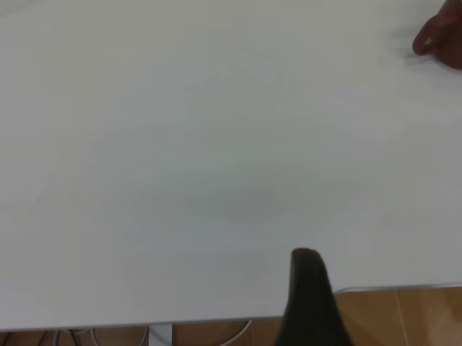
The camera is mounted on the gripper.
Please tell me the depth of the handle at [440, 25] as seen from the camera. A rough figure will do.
51 cm.
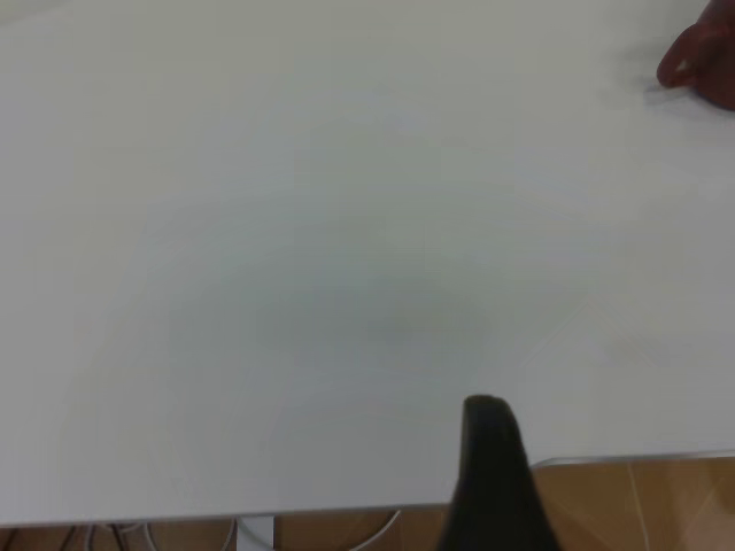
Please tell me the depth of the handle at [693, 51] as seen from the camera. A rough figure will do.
51 cm.
